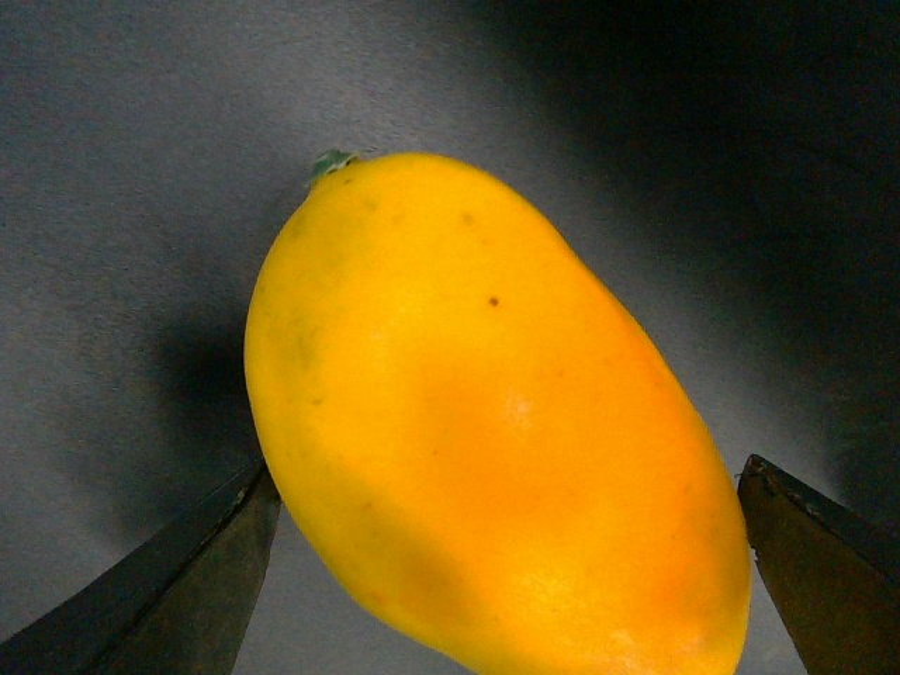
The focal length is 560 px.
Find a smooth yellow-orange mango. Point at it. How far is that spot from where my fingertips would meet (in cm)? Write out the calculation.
Where the fingertips would meet: at (494, 470), depth ≈ 10.0 cm
Smooth yellow-orange mango: at (488, 450), depth ≈ 7.0 cm
Ahead = object depth - fingertip depth = 7.0 - 10.0 = -3.0 cm
Right of the fingertips ≈ -0.3 cm
Down from the fingertips ≈ -0.9 cm
Distance = √(ahead² + right² + down²) = √((-3.0)² + (-0.3)² + (-0.9)²) = 3.1 cm
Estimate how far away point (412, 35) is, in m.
0.10
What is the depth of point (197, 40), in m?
0.09
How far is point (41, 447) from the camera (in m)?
0.10
